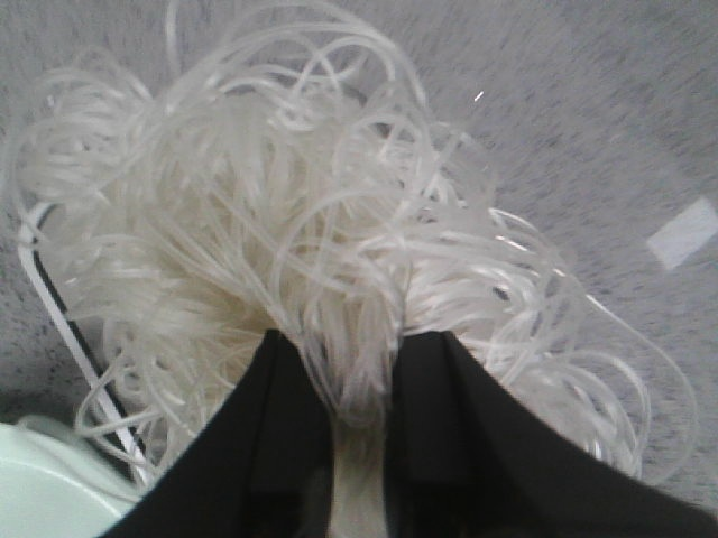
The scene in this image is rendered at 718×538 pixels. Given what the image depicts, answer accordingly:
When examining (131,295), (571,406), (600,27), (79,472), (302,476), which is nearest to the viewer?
(302,476)

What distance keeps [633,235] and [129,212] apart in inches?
9.42

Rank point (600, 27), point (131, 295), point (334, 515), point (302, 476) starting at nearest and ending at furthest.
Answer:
point (302, 476) → point (334, 515) → point (131, 295) → point (600, 27)

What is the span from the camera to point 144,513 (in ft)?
0.21

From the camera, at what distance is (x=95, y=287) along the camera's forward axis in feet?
0.47

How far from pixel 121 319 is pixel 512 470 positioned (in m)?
0.11

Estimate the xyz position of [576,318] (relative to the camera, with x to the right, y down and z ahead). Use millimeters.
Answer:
(100, 35, 256)

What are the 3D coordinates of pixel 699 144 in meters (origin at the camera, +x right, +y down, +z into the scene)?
(0.186, -0.055, 0.305)

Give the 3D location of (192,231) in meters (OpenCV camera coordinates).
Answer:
(-0.040, -0.003, 0.132)

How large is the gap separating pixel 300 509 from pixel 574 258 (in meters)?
0.23

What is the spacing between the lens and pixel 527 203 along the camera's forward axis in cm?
26.9

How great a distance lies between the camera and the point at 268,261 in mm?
127

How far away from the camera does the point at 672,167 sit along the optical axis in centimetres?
29.6

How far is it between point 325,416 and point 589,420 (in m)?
0.18

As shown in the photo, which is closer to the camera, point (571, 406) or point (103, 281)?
point (103, 281)

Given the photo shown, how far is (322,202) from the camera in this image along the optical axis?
12.7cm

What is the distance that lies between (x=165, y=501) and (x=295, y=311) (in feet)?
0.18

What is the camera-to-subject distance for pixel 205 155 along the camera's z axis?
13.6cm

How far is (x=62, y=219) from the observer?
0.21 metres

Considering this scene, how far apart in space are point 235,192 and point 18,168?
137mm

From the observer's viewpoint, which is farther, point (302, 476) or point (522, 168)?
point (522, 168)

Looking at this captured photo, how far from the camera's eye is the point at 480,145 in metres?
0.27

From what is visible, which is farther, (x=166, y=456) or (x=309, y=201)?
(x=166, y=456)
